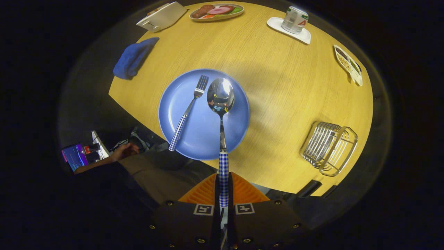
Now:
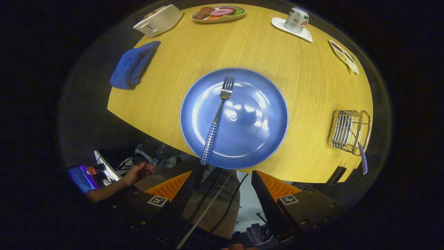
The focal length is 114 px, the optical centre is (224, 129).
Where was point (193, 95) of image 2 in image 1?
[172, 91]
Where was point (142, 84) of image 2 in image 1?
[138, 76]
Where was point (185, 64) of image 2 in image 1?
[173, 62]
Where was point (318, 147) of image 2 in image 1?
[288, 156]
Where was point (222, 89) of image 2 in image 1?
[196, 87]
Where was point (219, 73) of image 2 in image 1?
[196, 72]
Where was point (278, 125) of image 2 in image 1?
[241, 126]
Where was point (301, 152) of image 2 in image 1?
[266, 156]
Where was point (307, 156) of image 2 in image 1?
[272, 160]
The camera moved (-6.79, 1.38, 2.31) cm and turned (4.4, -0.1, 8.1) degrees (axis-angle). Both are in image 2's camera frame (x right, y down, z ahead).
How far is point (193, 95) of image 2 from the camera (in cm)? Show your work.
In image 1: (172, 91)
Lens distortion: too large to triangulate
Depth by eye ≈ 20.6 cm
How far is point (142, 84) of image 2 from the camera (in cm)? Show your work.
In image 1: (138, 76)
Lens distortion: too large to triangulate
Depth by eye ≈ 25.2 cm
